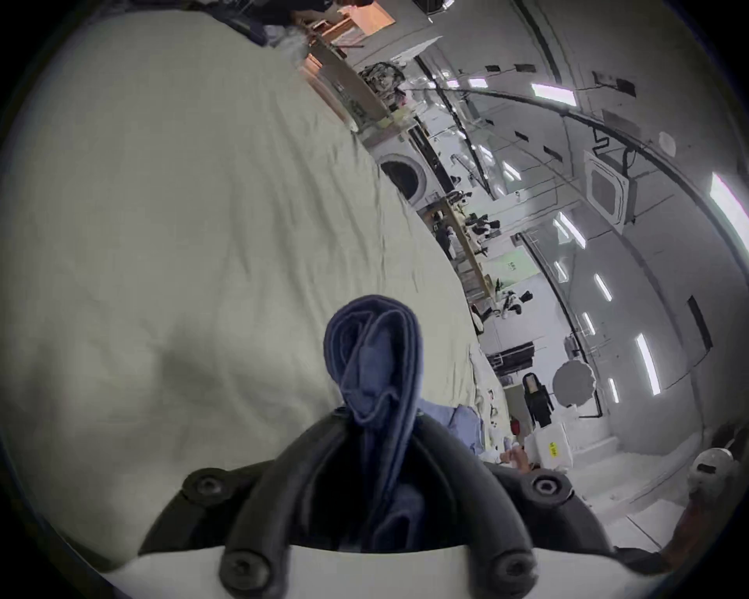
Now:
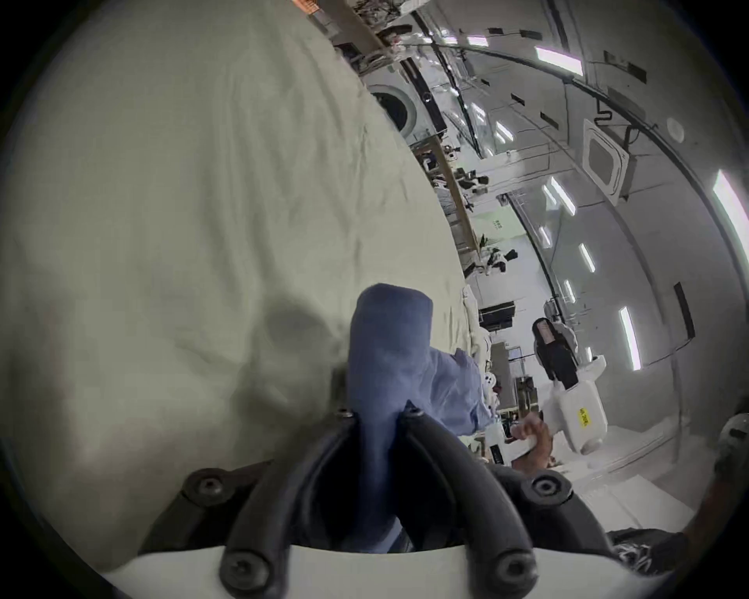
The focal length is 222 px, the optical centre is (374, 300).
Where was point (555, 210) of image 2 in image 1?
[567, 243]
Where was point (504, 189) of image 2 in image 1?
[516, 229]
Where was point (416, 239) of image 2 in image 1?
[424, 324]
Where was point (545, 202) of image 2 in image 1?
[557, 237]
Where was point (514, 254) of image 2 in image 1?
[529, 295]
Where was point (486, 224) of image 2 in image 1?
[501, 266]
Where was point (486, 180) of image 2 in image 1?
[497, 224]
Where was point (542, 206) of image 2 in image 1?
[555, 240]
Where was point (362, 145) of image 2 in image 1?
[383, 264]
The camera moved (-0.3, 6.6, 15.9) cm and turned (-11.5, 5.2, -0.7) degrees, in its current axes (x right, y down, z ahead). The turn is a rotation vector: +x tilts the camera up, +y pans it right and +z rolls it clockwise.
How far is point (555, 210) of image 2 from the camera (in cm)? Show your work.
Match in image 1: (567, 243)
Lens distortion: too large to triangulate
Depth by eye ≈ 540.5 cm
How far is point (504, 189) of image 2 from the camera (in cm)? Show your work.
Match in image 1: (516, 229)
Lens distortion: too large to triangulate
Depth by eye ≈ 580.6 cm
